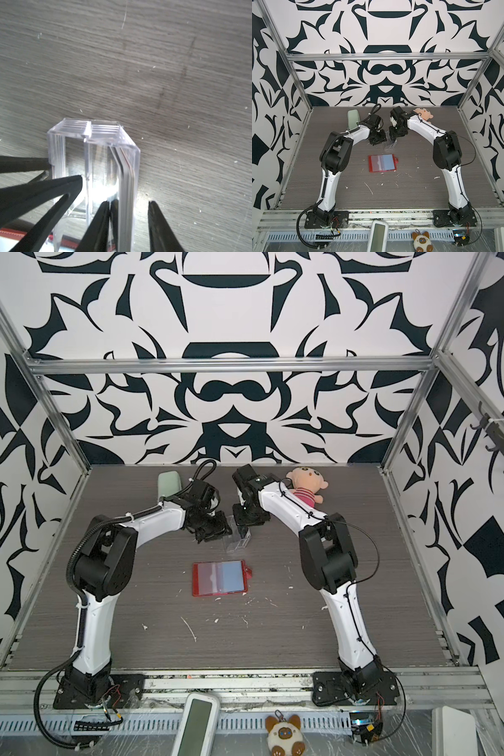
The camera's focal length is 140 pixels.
From the wrist cam's point of view, where is the credit cards at (126, 191) relative to the gripper's aim, horizontally and vertically? Report lengths in cm. -> 0.3 cm left / 1.1 cm up.
